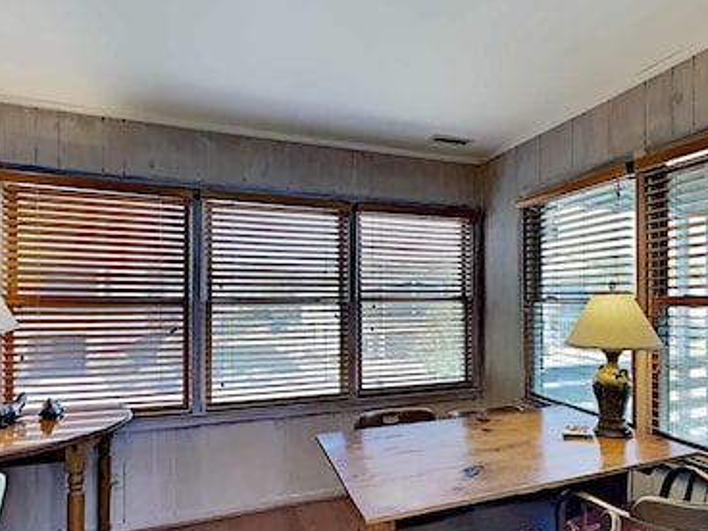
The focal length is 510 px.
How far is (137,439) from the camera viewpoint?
323 centimetres

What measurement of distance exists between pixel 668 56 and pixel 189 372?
3.13 meters

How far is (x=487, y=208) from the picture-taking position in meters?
3.90

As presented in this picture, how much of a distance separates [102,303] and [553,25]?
2.79m

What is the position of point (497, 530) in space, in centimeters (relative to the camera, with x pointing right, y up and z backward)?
(62, -113, -205)

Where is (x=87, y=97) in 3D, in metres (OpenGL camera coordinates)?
(-1.40, 0.89, -3.10)

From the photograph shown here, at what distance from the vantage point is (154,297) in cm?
332

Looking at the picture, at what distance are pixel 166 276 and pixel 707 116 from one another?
9.92ft

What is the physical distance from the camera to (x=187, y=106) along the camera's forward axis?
317 centimetres

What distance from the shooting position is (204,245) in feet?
11.2

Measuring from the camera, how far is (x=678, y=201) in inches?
88.6

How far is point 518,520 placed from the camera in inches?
84.0

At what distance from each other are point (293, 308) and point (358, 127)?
4.16 feet

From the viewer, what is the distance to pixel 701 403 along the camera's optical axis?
2093 mm

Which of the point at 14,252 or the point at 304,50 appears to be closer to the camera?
the point at 304,50

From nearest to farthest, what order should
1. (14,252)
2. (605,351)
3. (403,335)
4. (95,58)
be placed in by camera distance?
(605,351), (95,58), (14,252), (403,335)

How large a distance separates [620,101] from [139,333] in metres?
3.04

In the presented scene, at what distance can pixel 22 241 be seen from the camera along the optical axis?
10.4ft

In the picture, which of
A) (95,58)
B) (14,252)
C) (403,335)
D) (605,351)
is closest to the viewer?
(605,351)

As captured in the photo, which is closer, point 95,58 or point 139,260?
point 95,58

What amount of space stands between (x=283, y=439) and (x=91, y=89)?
2313mm

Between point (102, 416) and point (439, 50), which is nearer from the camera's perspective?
point (439, 50)

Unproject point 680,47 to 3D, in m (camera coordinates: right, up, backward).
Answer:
(1.42, 0.94, -2.13)
